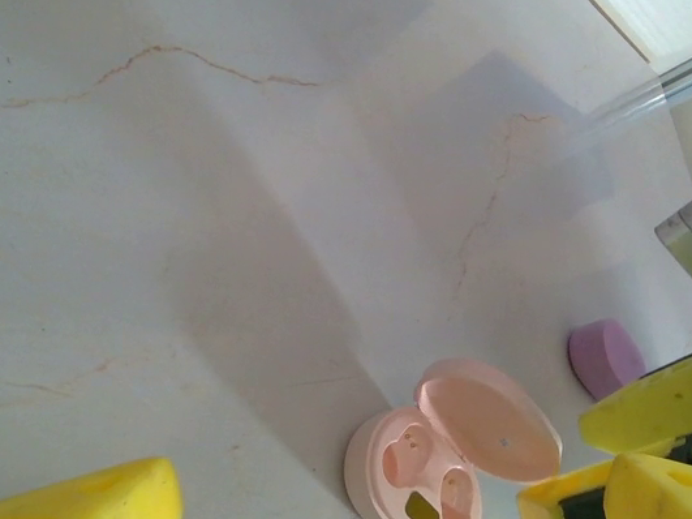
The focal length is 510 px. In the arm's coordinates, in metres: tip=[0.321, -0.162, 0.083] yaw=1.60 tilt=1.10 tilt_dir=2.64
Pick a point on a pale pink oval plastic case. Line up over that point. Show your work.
Pale pink oval plastic case: pixel (451, 464)
Spot straight below the gripper: (213, 497)
Offset right in the image: about 0.079 m
Offset up in the image: about 0.013 m
Image right, in the arm's axes = (cos(yaw), sin(yaw)) = (cos(1.60), sin(1.60)) = (-0.029, 1.000)
Image up, in the arm's axes = (-sin(yaw), cos(yaw)) = (-1.000, -0.029)
Move = offset right * image right + offset up * image up = 0.079 * (-0.029, 1.000) + 0.013 * (-1.000, -0.029) = (-0.015, 0.079) m
New position = tip + move = (0.321, -0.162) + (-0.015, 0.079) = (0.306, -0.083) m
Length of the move = sqrt((-0.015)^2 + 0.079^2) = 0.080 m
Lined up before moving (within 0.02 m)? 0.080 >= 0.02, so no
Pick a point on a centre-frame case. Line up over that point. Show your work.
Centre-frame case: pixel (409, 494)
Spot straight below the gripper: (213, 497)
Offset right in the image: about 0.059 m
Offset up in the image: about 0.002 m
Image right, in the arm's axes = (cos(yaw), sin(yaw)) = (cos(1.60), sin(1.60)) = (-0.029, 1.000)
Image up, in the arm's axes = (-sin(yaw), cos(yaw)) = (-1.000, -0.029)
Move = offset right * image right + offset up * image up = 0.059 * (-0.029, 1.000) + 0.002 * (-1.000, -0.029) = (-0.004, 0.059) m
New position = tip + move = (0.321, -0.162) + (-0.004, 0.059) = (0.317, -0.103) m
Length of the move = sqrt((-0.004)^2 + 0.059^2) = 0.059 m
Lined up before moving (within 0.02 m)? 0.059 >= 0.02, so no
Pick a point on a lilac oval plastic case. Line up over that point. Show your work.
Lilac oval plastic case: pixel (605, 355)
Spot straight below the gripper: (213, 497)
Offset right in the image: about 0.207 m
Offset up in the image: about 0.078 m
Image right, in the arm's axes = (cos(yaw), sin(yaw)) = (cos(1.60), sin(1.60)) = (-0.029, 1.000)
Image up, in the arm's axes = (-sin(yaw), cos(yaw)) = (-1.000, -0.029)
Move = offset right * image right + offset up * image up = 0.207 * (-0.029, 1.000) + 0.078 * (-1.000, -0.029) = (-0.084, 0.205) m
New position = tip + move = (0.321, -0.162) + (-0.084, 0.205) = (0.237, 0.043) m
Length of the move = sqrt((-0.084)^2 + 0.205^2) = 0.222 m
Lined up before moving (within 0.02 m)? 0.222 >= 0.02, so no
